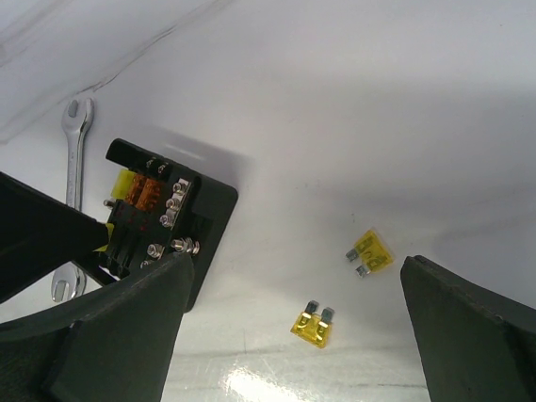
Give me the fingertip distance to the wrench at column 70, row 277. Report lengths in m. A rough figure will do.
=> Roughly 0.22 m
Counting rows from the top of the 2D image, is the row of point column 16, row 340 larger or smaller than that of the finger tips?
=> Larger
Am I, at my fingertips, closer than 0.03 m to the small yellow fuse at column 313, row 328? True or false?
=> False
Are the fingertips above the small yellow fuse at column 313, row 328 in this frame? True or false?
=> True
